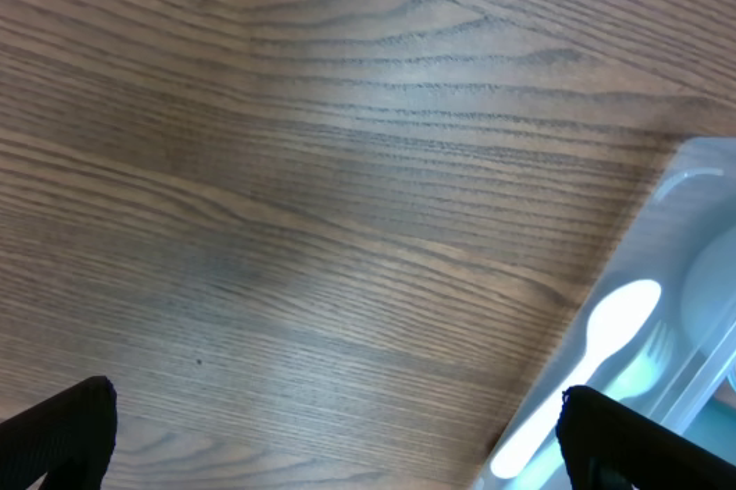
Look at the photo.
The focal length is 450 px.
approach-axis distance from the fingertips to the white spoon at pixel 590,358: 0.154 m
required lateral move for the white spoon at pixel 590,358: right
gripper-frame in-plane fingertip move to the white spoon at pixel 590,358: 0.160 m right / 0.121 m down
